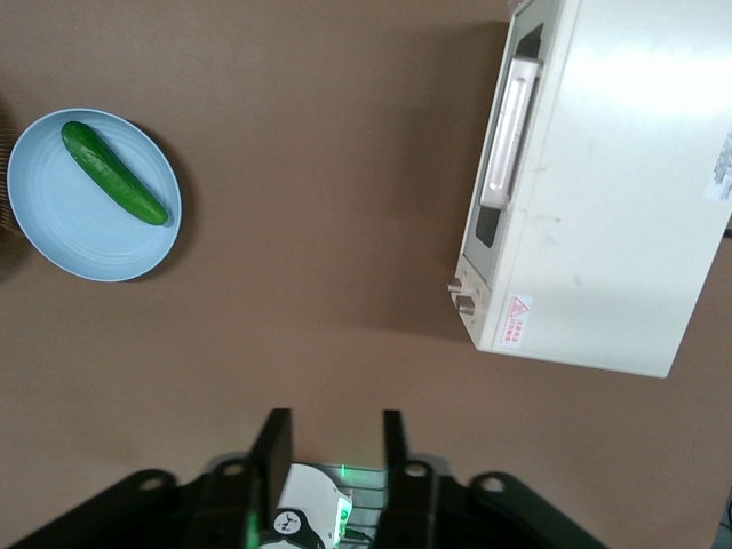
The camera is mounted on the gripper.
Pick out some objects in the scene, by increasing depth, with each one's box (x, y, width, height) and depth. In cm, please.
white toaster oven: [448, 0, 284, 377]; 40.0 cm
green cucumber: [61, 121, 107, 104]; 54.2 cm
light blue plate: [7, 109, 175, 172]; 60.2 cm
brown woven basket: [0, 104, 27, 177]; 61.6 cm

